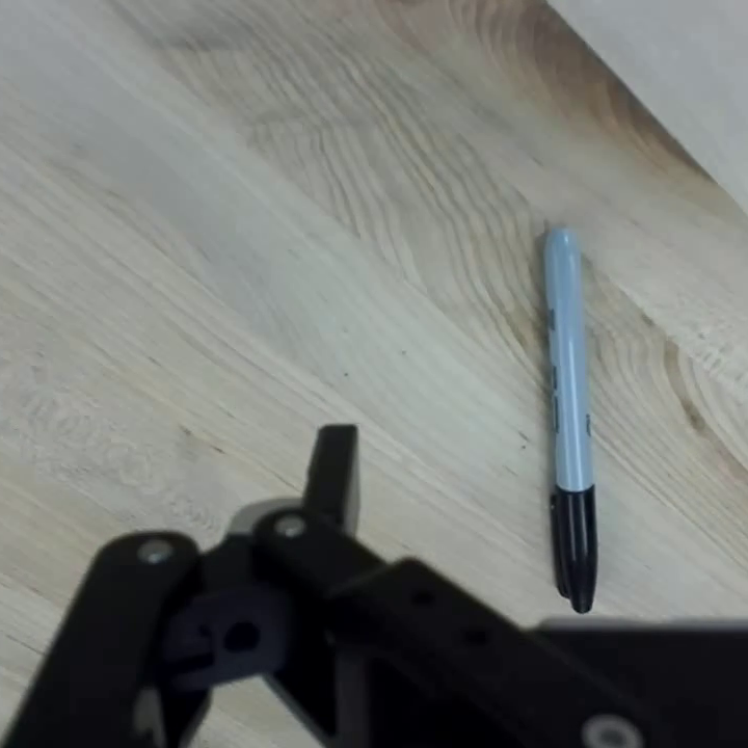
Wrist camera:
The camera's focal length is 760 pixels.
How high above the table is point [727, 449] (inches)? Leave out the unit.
0.0
